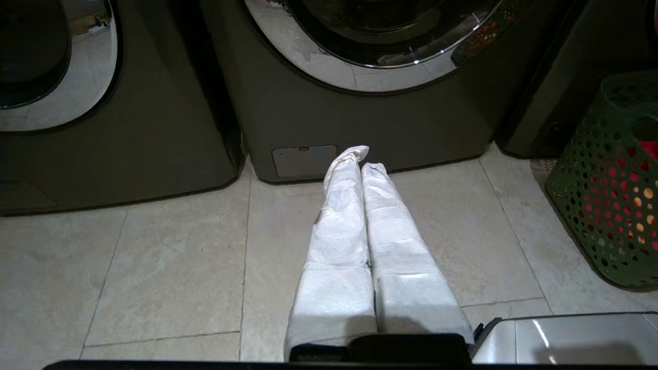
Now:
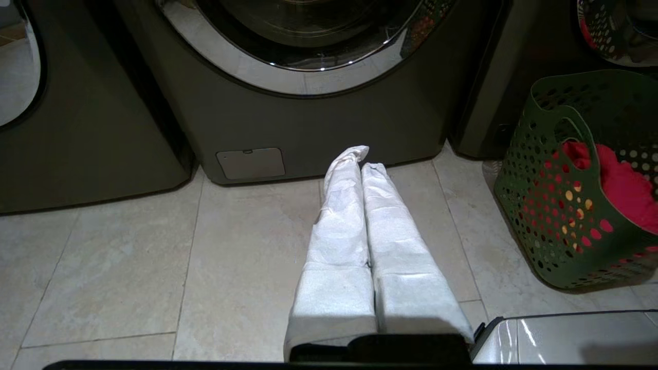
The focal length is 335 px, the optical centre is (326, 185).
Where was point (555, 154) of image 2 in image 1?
[632, 152]
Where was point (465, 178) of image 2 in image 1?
[515, 177]
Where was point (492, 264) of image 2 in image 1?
[551, 262]
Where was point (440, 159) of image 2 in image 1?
[487, 158]
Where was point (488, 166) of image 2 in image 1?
[536, 165]
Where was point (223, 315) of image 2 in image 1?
[286, 314]
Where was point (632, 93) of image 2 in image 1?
out of view
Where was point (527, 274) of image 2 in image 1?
[588, 272]
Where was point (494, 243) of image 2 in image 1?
[551, 241]
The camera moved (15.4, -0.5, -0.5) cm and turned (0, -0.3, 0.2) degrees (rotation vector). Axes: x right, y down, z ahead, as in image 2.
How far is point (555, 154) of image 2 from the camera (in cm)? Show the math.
Match in image 1: (632, 152)
Lens distortion: too large to triangulate
Depth by eye ≈ 64.1 cm
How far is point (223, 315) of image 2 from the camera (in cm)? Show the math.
Match in image 1: (286, 314)
Lens distortion: small
Without the rotation = (286, 314) rotated by (0, 0.3, -0.2) degrees = (288, 314)
Disparity in x = 288 - 223 = 65 px
Pixels from centre = 288 - 326 = -38 px
Depth = (focal length * move right - pixels from centre * move ahead) / disparity = (335 * 15.4 - (-38) * (-0.5)) / 65 = (5159 - 19) / 65 = 5140 / 65 = 79.1 cm
